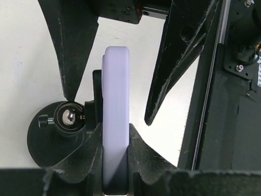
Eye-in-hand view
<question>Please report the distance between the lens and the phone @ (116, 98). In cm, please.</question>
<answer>11.3</answer>
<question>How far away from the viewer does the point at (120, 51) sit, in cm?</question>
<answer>12.0</answer>
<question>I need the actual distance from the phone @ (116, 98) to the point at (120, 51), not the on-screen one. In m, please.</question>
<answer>0.026</answer>
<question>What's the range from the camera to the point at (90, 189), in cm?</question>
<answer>6.0</answer>
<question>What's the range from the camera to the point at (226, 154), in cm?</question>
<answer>42.6</answer>
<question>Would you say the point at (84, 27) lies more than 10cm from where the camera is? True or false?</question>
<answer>True</answer>
